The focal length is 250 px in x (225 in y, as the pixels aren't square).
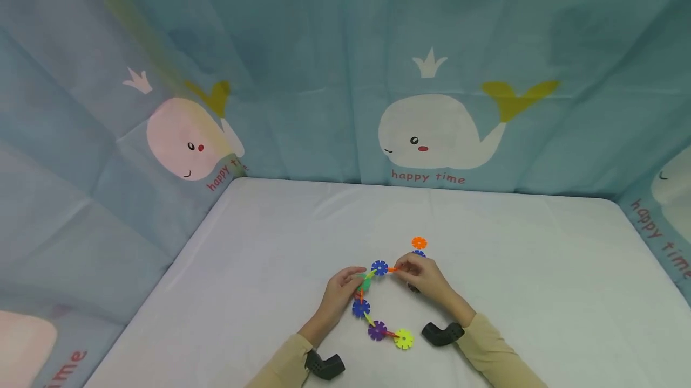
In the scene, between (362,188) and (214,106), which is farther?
(362,188)

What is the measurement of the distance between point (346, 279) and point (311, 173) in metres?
0.35

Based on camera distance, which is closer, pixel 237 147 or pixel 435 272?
pixel 435 272

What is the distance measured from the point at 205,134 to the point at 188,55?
230mm

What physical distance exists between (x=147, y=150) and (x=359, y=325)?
1.855 ft

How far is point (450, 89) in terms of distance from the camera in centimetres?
45.2

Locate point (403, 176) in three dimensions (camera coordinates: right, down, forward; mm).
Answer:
(134, -52, 655)

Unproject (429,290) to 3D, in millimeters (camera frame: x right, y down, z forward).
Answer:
(132, 184, 429)

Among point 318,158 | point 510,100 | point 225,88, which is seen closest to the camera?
point 510,100

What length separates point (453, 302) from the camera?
0.42 metres

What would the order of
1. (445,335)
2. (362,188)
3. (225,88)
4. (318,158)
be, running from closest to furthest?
1. (445,335)
2. (225,88)
3. (318,158)
4. (362,188)

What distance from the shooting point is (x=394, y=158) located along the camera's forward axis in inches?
24.02

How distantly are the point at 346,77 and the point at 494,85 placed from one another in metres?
0.26

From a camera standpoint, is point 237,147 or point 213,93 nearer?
point 213,93

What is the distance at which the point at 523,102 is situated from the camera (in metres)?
0.44

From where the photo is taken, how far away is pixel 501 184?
636 millimetres

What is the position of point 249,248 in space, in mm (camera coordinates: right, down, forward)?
(-241, 141, 586)

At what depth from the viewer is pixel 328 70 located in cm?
45.4

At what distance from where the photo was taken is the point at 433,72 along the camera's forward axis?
43.3 cm

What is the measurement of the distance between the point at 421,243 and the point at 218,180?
57.3 cm

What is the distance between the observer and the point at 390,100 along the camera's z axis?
489mm

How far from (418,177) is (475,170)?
0.438 feet

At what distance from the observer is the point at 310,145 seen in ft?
2.01
